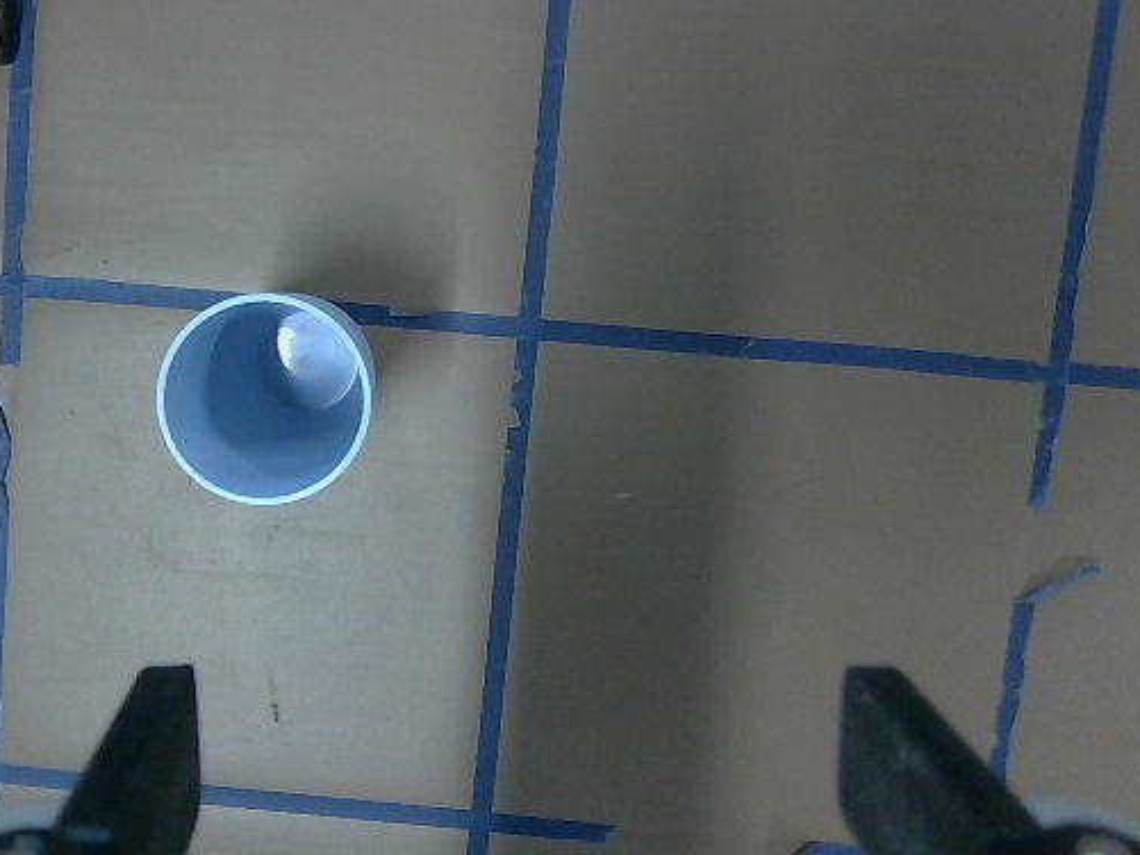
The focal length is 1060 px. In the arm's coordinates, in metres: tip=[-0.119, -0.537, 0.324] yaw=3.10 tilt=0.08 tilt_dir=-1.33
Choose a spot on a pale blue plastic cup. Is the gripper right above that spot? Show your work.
Pale blue plastic cup: at (262, 401)
Spot straight below the gripper: (478, 411)
Gap right in the image ≈ -0.097 m
Gap up in the image ≈ 0.009 m
Image right, in the arm's axes = (cos(yaw), sin(yaw)) = (cos(3.10), sin(3.10)) = (-0.999, 0.042)
Image up, in the arm's axes = (-sin(yaw), cos(yaw)) = (-0.042, -0.999)
Move = gap right × image right + gap up × image up = -0.097 × (-0.999, 0.042) + 0.009 × (-0.042, -0.999) = (0.097, -0.013) m
Target = tip + move = (-0.119, -0.537) + (0.097, -0.013) = (-0.022, -0.550) m
Length of the move = √(0.097² + (-0.013)²) = 0.098 m
Lined up (within 0.02 m)? 0.098 ≥ 0.02, so no
